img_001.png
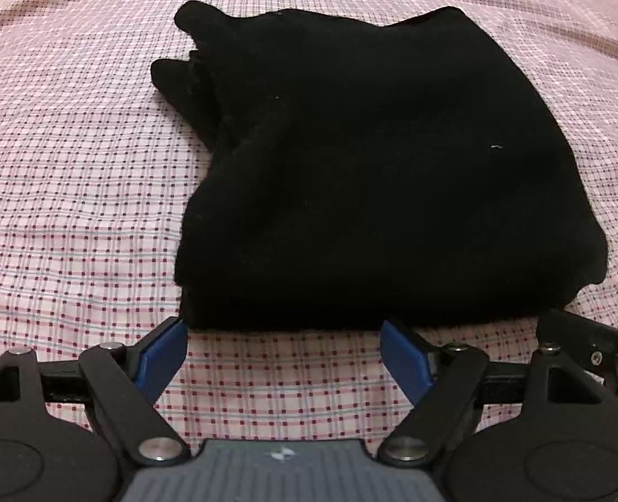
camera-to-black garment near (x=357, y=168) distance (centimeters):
17.5
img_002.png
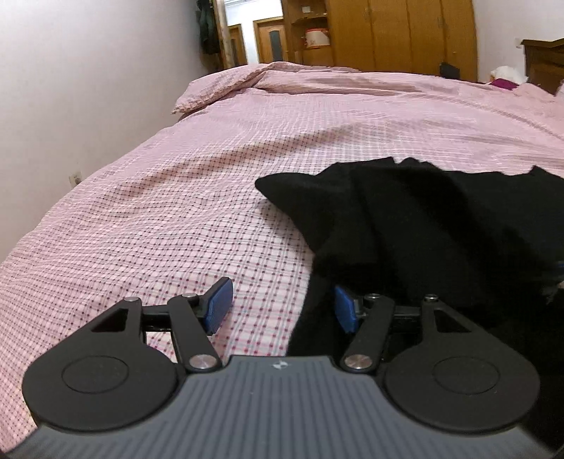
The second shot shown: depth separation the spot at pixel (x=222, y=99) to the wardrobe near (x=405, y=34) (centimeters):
105.3
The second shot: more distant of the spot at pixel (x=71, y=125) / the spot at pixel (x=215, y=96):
spot at pixel (x=71, y=125)
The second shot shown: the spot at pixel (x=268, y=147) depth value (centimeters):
35.3
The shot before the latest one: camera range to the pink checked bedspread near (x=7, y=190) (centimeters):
20.0
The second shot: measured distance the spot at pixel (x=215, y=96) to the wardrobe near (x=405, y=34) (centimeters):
234.8
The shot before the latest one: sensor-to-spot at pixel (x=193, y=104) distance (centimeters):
23.5
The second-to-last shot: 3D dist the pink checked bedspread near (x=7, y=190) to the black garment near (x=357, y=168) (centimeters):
20.2
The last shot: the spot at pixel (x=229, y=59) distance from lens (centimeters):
243.7
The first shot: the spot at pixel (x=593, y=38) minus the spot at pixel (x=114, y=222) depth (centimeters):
23.8
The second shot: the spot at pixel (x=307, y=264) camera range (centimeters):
19.0
